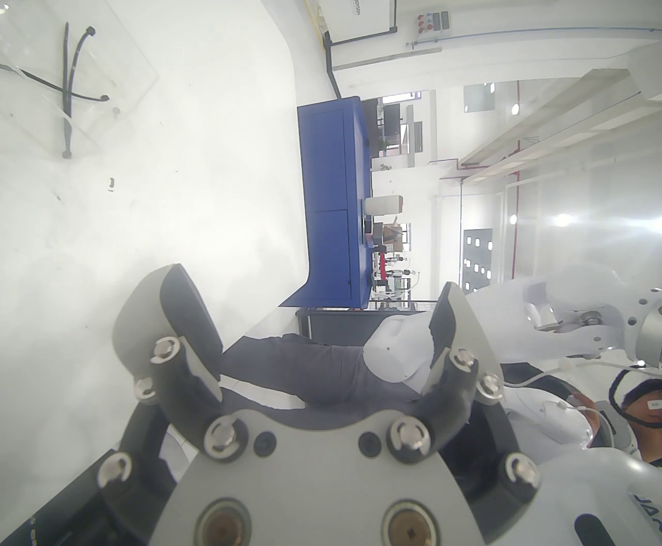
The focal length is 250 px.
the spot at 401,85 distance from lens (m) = 4.07
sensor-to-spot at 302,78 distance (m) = 2.81
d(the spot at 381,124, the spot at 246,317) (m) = 6.53
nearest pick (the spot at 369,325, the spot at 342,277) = spot at 342,277
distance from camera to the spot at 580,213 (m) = 4.22
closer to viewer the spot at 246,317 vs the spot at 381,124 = spot at 246,317
